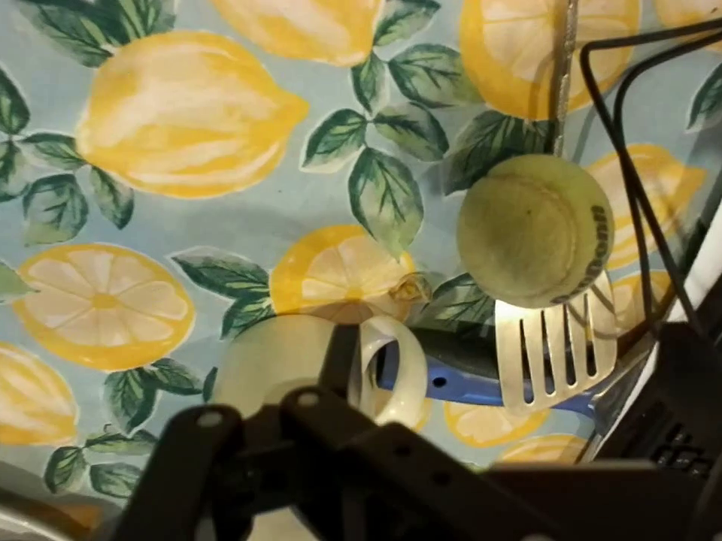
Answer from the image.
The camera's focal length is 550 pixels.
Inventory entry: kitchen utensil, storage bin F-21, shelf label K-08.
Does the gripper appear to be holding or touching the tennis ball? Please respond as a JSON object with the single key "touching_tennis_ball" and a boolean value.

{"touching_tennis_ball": false}

In terms of distance from the camera, by what margin does the slotted metal spatula @ (556,357) exceed the yellow-green tennis ball @ (535,231) in centimetres?

8.1 centimetres

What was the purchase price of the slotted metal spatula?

The purchase price of the spatula cannot be determined from the photo.

distance from the slotted metal spatula @ (556,357) to the blue handle @ (464,385) in centimetres?

5.1 centimetres

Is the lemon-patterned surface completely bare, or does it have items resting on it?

It has items on it

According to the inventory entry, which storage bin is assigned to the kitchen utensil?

Storage bin F-21

